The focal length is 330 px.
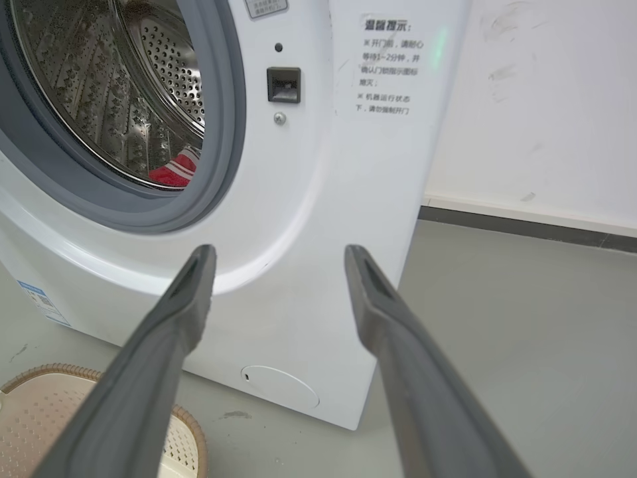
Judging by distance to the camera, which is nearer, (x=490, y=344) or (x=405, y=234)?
(x=405, y=234)

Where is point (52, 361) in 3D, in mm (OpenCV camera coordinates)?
(-500, 233, 541)

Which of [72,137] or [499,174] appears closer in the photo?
[72,137]

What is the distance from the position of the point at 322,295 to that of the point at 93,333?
1.620 ft

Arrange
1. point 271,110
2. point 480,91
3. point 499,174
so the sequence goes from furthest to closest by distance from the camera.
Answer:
point 499,174 > point 480,91 > point 271,110

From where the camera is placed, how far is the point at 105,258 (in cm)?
40.0

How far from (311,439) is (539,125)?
0.743m

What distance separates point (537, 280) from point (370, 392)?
0.468 meters

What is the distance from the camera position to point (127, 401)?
0.057m

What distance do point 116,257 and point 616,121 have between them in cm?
92.1

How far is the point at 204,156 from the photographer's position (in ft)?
0.851

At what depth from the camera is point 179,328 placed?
0.252 feet

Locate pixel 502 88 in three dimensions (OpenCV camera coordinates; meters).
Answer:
(0.369, -0.304, 0.691)

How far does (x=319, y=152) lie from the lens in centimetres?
22.8

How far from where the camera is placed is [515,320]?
0.672 m

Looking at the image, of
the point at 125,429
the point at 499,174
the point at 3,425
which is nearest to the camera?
the point at 125,429

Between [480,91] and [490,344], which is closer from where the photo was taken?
[490,344]

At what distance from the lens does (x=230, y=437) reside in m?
0.478

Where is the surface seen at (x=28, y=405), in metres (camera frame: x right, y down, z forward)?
(-0.391, 0.228, 0.381)

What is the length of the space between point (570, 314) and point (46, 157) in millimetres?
919

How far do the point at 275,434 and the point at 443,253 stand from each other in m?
0.556

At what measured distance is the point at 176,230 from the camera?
0.331 m

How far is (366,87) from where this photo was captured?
0.607 ft
